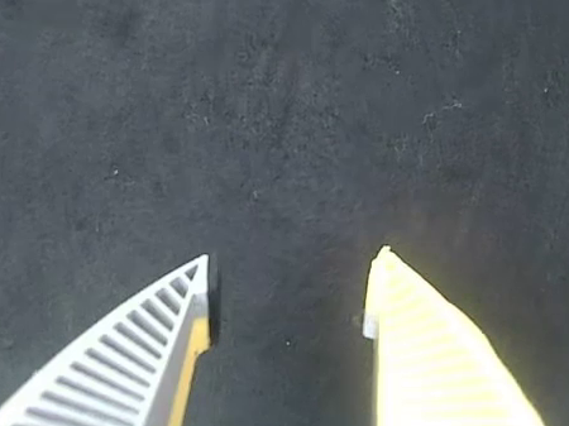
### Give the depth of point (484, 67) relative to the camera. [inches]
8.3 inches

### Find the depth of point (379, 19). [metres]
0.209 metres

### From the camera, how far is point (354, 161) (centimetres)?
19.5 centimetres

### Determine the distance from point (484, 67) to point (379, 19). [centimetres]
4.2 centimetres

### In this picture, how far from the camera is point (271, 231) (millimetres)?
185 millimetres

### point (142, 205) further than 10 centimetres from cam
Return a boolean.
True

